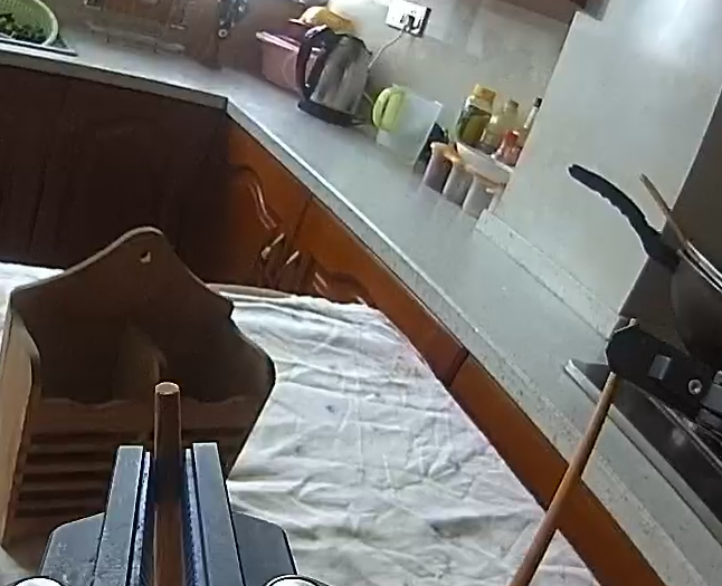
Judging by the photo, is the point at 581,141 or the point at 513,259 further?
the point at 513,259

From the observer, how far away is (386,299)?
3.296ft

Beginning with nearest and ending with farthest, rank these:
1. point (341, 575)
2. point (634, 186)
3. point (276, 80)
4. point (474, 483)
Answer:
point (341, 575), point (474, 483), point (634, 186), point (276, 80)

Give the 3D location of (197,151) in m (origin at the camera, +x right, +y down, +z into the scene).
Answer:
(-0.366, -0.326, 1.522)

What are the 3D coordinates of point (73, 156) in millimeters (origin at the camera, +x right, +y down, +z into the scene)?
(-616, -302, 1386)

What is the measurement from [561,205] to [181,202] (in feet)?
2.87

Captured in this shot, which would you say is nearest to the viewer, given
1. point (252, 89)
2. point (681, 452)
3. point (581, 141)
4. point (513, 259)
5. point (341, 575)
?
point (341, 575)

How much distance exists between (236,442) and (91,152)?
1185 mm

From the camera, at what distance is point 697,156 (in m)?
0.94

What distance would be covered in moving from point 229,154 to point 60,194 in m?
0.39

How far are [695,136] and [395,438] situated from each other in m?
0.68

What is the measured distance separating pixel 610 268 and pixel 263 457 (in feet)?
2.40

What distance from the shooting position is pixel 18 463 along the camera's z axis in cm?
32.3

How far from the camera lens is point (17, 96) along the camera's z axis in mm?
1257

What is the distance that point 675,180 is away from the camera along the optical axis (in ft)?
3.19

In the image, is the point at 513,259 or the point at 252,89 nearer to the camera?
the point at 513,259

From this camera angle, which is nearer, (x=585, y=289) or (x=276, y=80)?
(x=585, y=289)

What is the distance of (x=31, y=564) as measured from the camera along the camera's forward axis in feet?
1.15

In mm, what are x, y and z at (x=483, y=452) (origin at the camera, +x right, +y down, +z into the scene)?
(131, 161, 694)

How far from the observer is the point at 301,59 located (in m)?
1.62

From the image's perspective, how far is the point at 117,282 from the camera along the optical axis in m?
0.37

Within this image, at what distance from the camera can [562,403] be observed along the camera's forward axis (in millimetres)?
759

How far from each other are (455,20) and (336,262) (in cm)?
96.2
